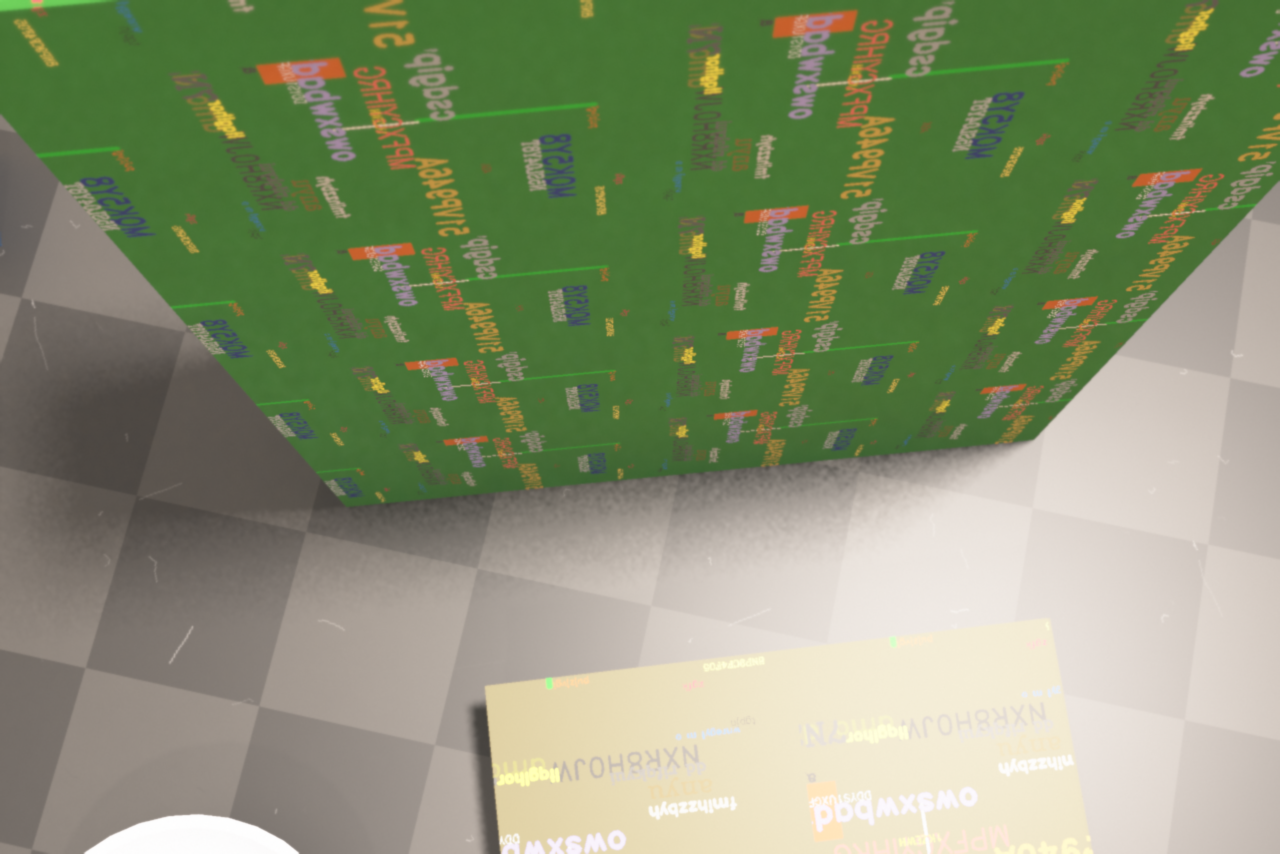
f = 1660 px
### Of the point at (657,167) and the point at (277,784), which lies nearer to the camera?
The point at (657,167).

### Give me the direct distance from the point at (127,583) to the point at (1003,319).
Approx. 25.2 cm.

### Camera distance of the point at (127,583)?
Approx. 45.7 cm.

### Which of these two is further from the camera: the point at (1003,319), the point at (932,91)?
The point at (1003,319).

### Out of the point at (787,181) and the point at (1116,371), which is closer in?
The point at (787,181).

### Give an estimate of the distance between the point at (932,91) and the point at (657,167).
Approx. 4.3 cm.

